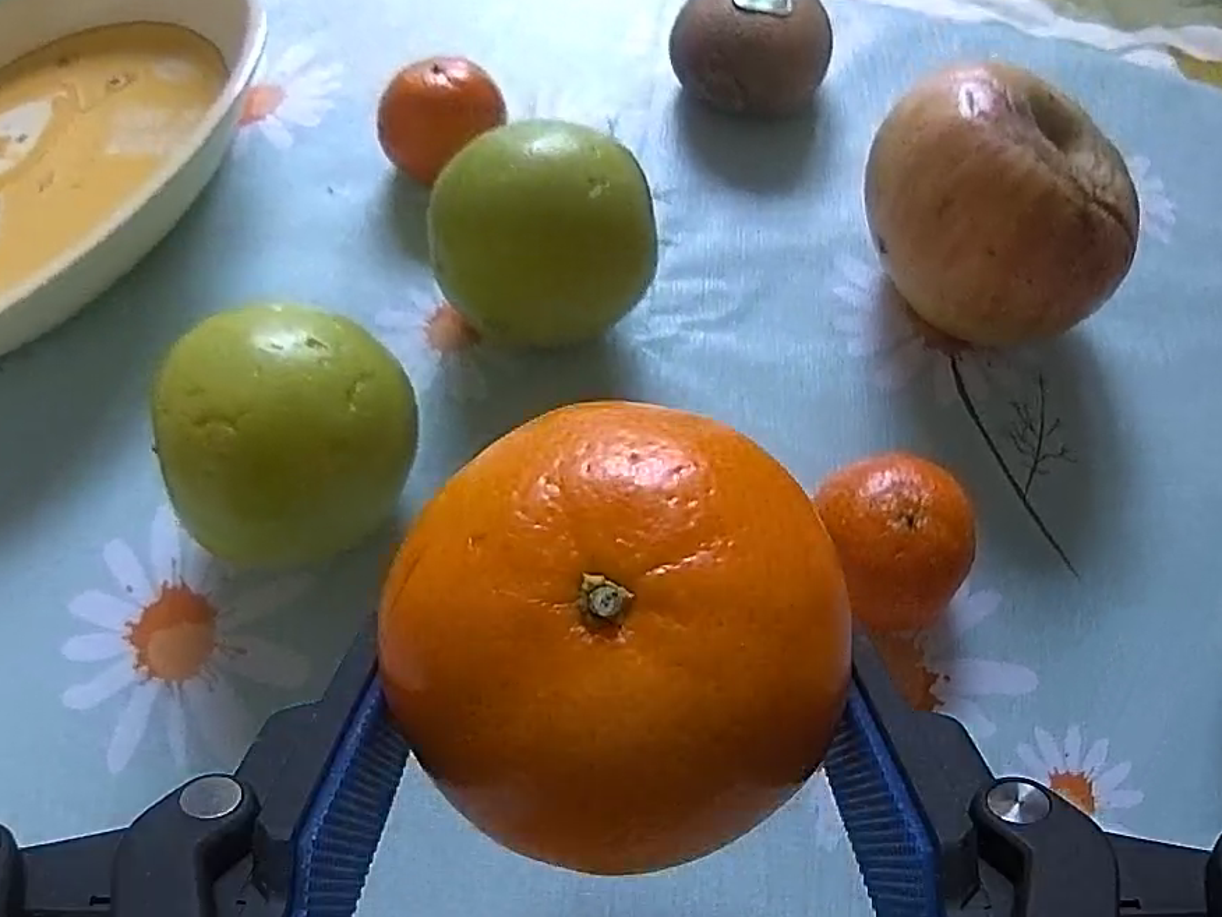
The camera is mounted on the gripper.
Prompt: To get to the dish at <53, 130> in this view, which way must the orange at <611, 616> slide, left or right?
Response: left

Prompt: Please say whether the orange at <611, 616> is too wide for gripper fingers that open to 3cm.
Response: yes

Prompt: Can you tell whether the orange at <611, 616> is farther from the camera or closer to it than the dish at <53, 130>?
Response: closer

